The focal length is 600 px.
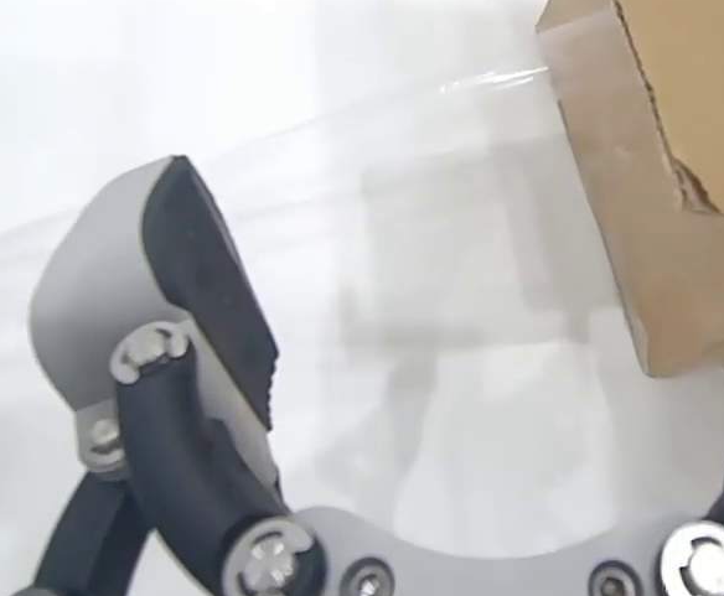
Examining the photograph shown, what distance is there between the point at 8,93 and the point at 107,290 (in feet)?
0.88

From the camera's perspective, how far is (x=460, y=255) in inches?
11.98

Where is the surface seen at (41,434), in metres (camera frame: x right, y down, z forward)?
(-0.120, 0.050, 0.263)

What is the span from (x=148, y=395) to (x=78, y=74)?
0.930 feet

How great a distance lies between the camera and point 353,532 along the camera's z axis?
0.07 m

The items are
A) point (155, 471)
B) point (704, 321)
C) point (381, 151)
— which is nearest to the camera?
point (155, 471)

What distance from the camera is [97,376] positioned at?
0.10 m

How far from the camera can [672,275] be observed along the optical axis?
0.26 m

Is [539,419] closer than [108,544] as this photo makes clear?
No

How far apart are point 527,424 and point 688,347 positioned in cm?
8.3

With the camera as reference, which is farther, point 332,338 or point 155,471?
point 332,338

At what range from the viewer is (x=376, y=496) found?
0.27 meters

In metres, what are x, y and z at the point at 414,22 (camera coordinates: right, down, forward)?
(0.030, -0.172, 0.352)

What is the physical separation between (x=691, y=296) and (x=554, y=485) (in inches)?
4.11

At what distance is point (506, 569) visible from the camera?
6.8 cm

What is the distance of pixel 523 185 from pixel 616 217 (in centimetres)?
5.5

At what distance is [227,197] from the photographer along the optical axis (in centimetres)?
30.2

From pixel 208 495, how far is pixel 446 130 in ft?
0.92

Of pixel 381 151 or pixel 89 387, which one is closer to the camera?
pixel 89 387

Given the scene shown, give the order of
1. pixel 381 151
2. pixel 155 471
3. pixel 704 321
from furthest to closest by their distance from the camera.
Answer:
pixel 381 151 → pixel 704 321 → pixel 155 471

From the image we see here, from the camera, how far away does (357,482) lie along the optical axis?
0.27 m

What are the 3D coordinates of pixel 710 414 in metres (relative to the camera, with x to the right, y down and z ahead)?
(0.176, 0.062, 0.289)

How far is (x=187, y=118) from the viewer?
1.029ft
